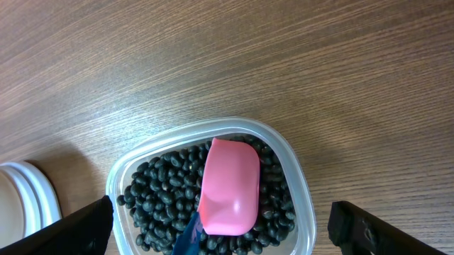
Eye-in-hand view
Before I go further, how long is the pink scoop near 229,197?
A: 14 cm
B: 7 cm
B
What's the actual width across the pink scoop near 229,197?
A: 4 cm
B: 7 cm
A
